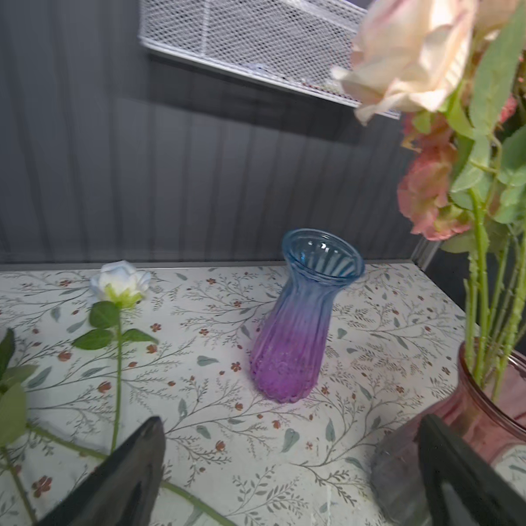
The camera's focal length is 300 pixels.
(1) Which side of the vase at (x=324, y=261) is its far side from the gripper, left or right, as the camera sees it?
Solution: Right.
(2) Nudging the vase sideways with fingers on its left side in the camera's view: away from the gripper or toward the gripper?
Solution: Away from the gripper.
